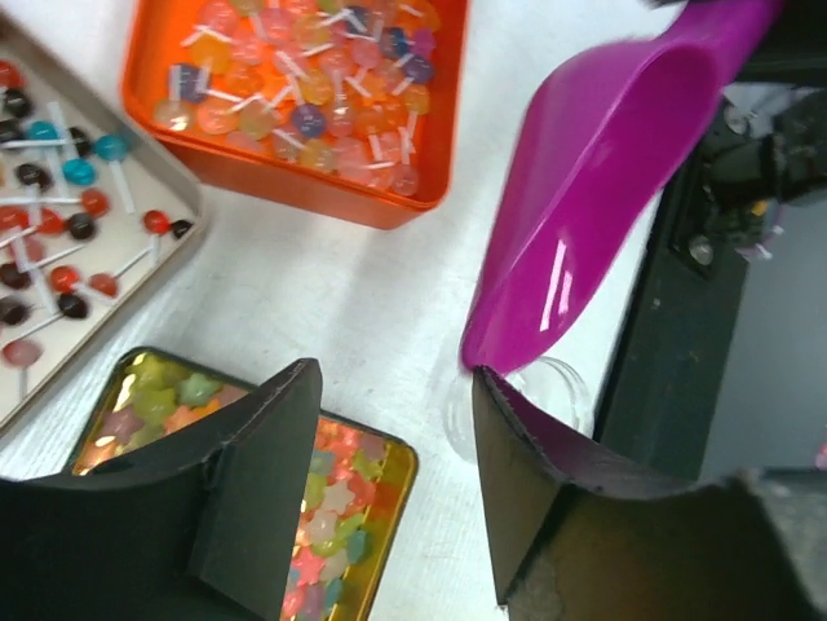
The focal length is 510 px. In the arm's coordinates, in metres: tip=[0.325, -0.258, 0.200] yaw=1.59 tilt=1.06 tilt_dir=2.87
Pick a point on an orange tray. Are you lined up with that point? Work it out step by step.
Orange tray: pixel (164, 22)
Going straight down, the gripper lands at: (273, 371)
Error right in the image ≈ -0.073 m
Error up in the image ≈ 0.204 m
Image right, in the arm's axes = (cos(yaw), sin(yaw)) = (cos(1.59), sin(1.59)) = (-0.019, 1.000)
Image up, in the arm's axes = (-sin(yaw), cos(yaw)) = (-1.000, -0.019)
Move = error right × image right + error up × image up = -0.073 × (-0.019, 1.000) + 0.204 × (-1.000, -0.019) = (-0.203, -0.077) m
Target = tip + move = (0.325, -0.258) + (-0.203, -0.077) = (0.122, -0.335) m
Distance to move = √((-0.203)² + (-0.077)²) = 0.217 m
Lined up (within 0.02 m)? 0.217 ≥ 0.02, so no
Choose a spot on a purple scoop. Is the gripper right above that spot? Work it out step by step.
Purple scoop: pixel (653, 110)
Going straight down, the gripper lands at: (273, 371)
Error right in the image ≈ 0.073 m
Error up in the image ≈ 0.082 m
Image right, in the arm's axes = (cos(yaw), sin(yaw)) = (cos(1.59), sin(1.59)) = (-0.019, 1.000)
Image up, in the arm's axes = (-sin(yaw), cos(yaw)) = (-1.000, -0.019)
Move = error right × image right + error up × image up = 0.073 × (-0.019, 1.000) + 0.082 × (-1.000, -0.019) = (-0.083, 0.071) m
Target = tip + move = (0.325, -0.258) + (-0.083, 0.071) = (0.242, -0.187) m
Distance to move = √((-0.083)² + 0.071²) = 0.109 m
Lined up (within 0.02 m)? 0.109 ≥ 0.02, so no
